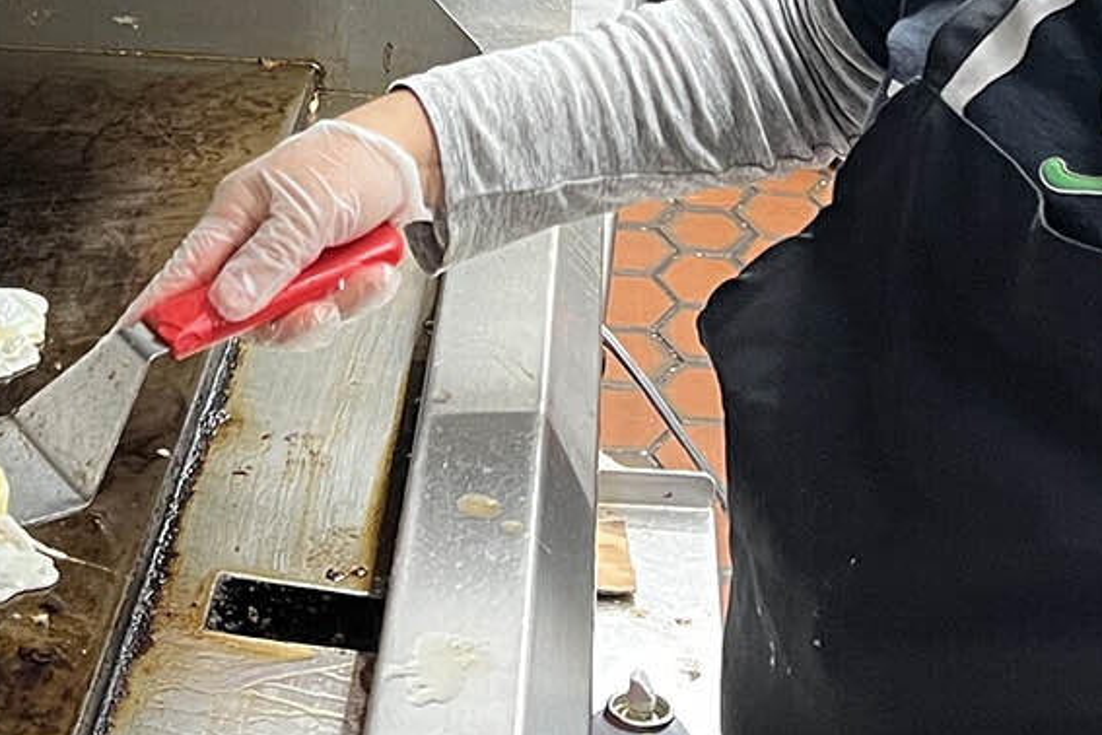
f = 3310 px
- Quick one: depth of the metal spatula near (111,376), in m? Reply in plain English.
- The metal spatula near (111,376) lies at roughly 1.294 metres from the camera.
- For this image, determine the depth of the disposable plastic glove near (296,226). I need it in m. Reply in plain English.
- The disposable plastic glove near (296,226) appears at a camera distance of 1.296 metres.
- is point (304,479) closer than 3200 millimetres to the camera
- yes
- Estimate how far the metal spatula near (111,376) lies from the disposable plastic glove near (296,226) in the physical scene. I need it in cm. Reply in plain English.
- The vector from the disposable plastic glove near (296,226) to the metal spatula near (111,376) has a length of 9.2 centimetres.
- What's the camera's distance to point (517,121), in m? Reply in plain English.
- The z-distance from the camera to point (517,121) is 1.397 metres.
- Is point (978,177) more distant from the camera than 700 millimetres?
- yes
